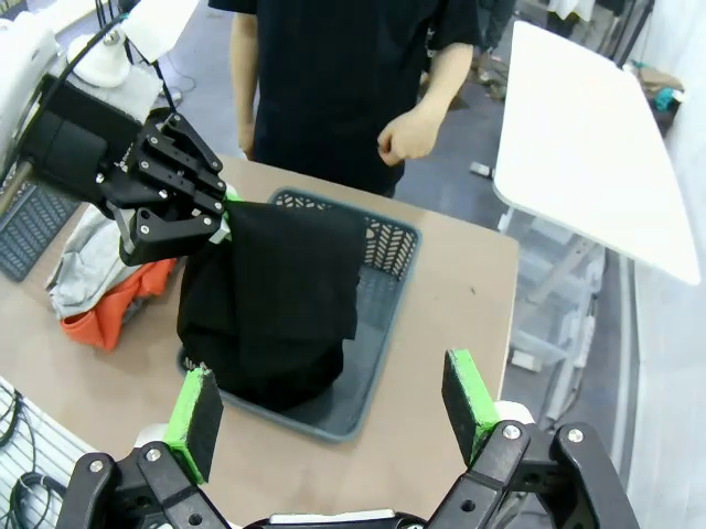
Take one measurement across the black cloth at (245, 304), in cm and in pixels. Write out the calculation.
True size ≈ 13.8 cm
Edges: (181, 298), (356, 315)
Size in pixels = √((356 − 181)² + (315 − 298)²) = 176 px
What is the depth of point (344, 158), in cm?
81.3
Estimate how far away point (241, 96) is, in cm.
79.6
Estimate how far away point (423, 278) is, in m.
0.645
